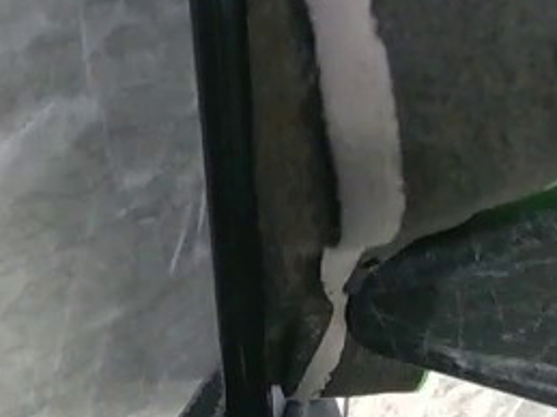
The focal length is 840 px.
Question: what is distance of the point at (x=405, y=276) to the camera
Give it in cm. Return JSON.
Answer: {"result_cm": 8.9}

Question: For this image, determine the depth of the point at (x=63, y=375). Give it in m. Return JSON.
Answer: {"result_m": 0.268}

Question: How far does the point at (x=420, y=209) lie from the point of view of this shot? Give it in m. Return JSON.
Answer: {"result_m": 0.086}

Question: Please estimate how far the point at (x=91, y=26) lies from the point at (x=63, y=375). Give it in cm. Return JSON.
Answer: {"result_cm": 10.8}

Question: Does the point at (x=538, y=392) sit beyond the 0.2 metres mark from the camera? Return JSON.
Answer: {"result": false}

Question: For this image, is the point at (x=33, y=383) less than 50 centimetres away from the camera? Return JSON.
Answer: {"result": true}

